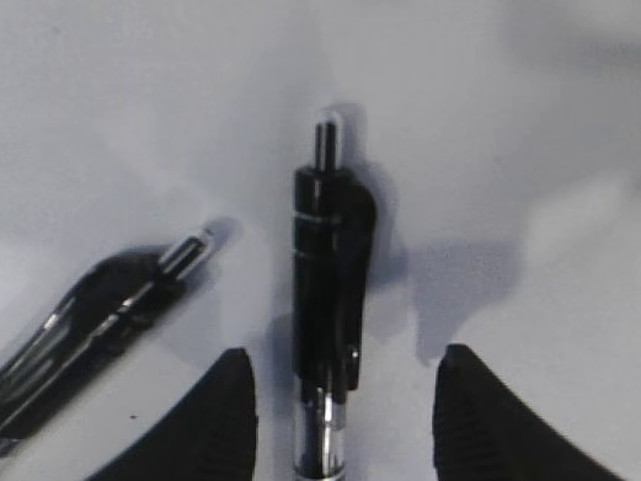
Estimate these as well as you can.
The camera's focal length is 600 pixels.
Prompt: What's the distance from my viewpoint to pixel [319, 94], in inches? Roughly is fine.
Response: 5

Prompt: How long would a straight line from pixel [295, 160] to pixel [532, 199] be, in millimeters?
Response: 50

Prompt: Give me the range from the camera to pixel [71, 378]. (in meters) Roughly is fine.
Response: 0.12

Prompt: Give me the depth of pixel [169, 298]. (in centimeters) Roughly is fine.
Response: 12

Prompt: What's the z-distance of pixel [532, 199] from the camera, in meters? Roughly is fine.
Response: 0.13

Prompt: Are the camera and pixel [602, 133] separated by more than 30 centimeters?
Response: no

